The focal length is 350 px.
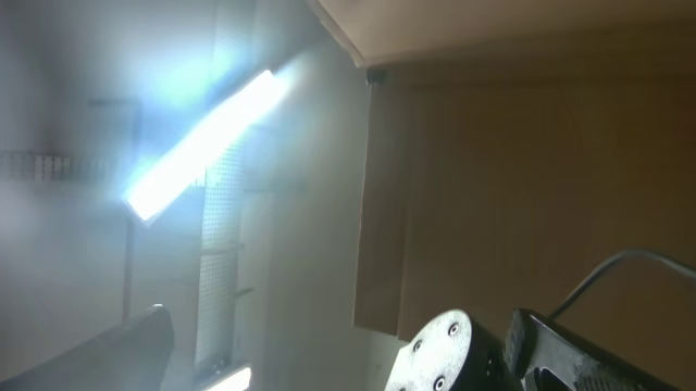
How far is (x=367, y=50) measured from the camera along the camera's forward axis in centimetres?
98.7

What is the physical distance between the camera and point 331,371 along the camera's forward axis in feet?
7.698

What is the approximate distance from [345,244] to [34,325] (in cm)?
188.4

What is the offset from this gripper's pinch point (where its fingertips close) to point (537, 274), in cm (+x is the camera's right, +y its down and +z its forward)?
(43.4, 14.4, 69.2)

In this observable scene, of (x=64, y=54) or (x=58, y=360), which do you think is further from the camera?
(x=64, y=54)

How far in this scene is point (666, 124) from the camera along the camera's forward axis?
0.686 m

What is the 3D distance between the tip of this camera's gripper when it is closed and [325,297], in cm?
238.1

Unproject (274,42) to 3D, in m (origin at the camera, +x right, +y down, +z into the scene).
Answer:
(-0.508, -1.108, 2.559)

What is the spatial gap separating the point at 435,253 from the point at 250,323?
2.129m

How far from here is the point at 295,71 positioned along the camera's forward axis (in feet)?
8.311

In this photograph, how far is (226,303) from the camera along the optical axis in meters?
2.497

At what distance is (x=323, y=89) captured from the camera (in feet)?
7.998

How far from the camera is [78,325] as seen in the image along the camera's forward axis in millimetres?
2021

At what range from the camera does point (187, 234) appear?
2106 millimetres

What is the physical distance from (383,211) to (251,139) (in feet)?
6.189

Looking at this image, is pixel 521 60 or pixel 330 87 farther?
pixel 330 87

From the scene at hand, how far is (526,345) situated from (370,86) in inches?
40.76

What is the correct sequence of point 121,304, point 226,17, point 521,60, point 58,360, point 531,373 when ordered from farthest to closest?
point 226,17
point 121,304
point 521,60
point 531,373
point 58,360

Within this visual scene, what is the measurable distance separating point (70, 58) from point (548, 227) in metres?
2.536

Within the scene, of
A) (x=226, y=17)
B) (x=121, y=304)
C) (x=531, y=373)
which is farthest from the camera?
(x=226, y=17)

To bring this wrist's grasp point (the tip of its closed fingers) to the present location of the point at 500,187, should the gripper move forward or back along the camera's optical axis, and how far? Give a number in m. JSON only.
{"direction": "forward", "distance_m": 0.745}

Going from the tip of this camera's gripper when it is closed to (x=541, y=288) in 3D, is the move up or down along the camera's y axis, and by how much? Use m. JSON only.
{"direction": "down", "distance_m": 0.174}

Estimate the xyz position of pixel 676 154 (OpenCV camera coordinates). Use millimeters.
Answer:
(642, -77, 674)

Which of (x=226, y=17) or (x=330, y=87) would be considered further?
(x=330, y=87)

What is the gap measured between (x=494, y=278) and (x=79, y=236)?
2.234 meters

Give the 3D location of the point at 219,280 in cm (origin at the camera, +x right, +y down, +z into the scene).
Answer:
(-85.4, 58.7, 239.8)

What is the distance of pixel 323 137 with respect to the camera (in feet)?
7.980
